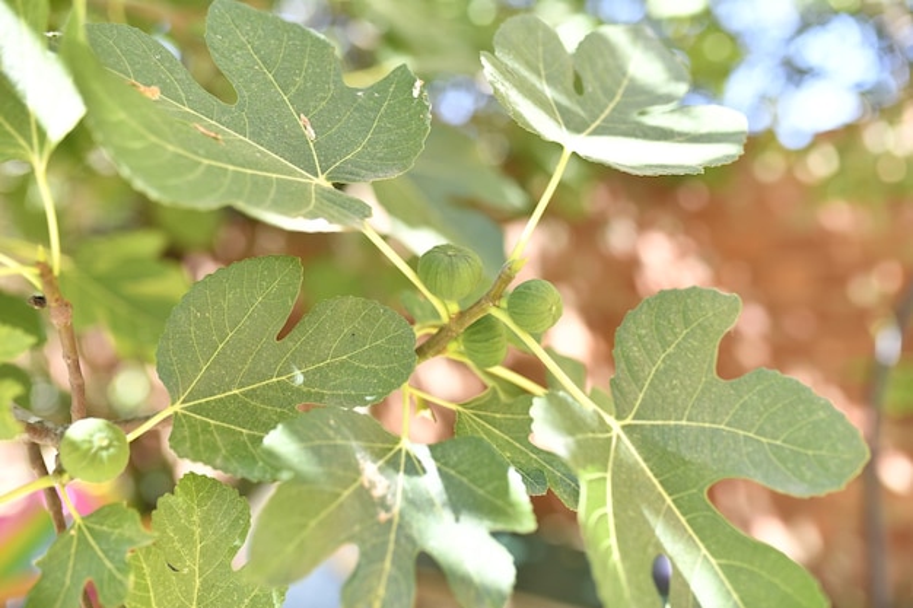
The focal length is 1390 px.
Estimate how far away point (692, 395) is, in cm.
52.5
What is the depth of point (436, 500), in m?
0.49
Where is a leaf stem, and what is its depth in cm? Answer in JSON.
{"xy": [48, 210], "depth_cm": 53.0}
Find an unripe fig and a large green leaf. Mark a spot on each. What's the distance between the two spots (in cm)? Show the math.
Unripe fig: pixel (94, 451), depth ≈ 49.1 cm
Large green leaf: pixel (608, 99), depth ≈ 55.0 cm
Offset in the image plane ≈ 23.1 cm
Depth offset = 55.0 - 49.1 = 5.9 cm
Straight-line distance = sqrt(offset in the image plane^2 + depth offset^2) = sqrt(23.1^2 + 5.9^2) = 23.8 cm
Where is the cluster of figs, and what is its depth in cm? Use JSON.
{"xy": [487, 330], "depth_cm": 55.0}
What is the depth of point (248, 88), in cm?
53.3
